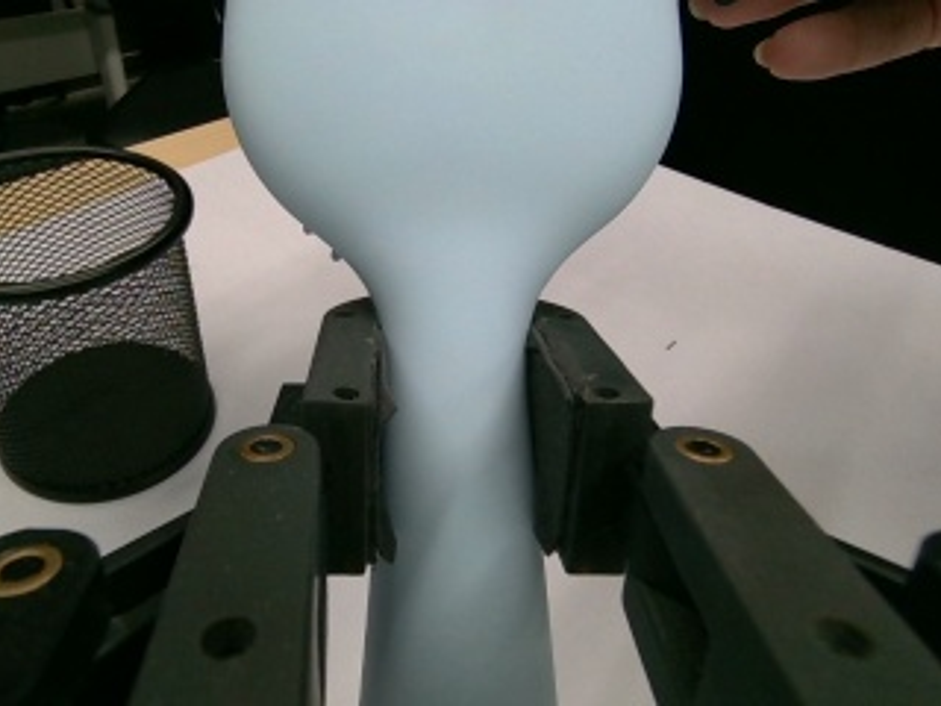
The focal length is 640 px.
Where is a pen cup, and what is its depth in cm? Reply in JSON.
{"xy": [30, 242], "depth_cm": 23.1}
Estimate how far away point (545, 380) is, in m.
0.093
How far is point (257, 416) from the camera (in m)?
0.272
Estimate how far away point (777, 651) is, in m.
0.048
